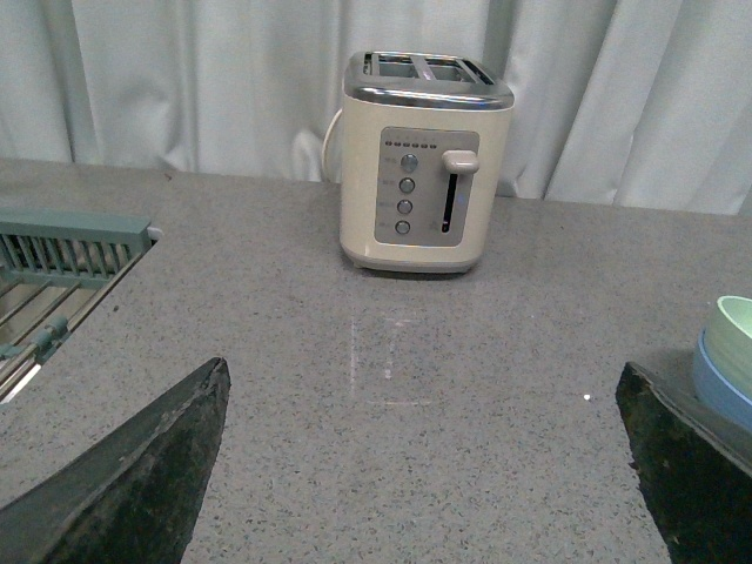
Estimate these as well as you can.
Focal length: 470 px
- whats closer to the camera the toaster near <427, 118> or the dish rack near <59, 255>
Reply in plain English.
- In the comparison between the toaster near <427, 118> and the dish rack near <59, 255>, the closer to the camera is the toaster.
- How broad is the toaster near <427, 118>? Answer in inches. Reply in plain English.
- From the image, the width of the toaster near <427, 118> is estimated at 5.7in.
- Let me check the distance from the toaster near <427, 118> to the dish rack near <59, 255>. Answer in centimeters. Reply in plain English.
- As the crow flies, the toaster near <427, 118> to the dish rack near <59, 255> is 49.3cm.
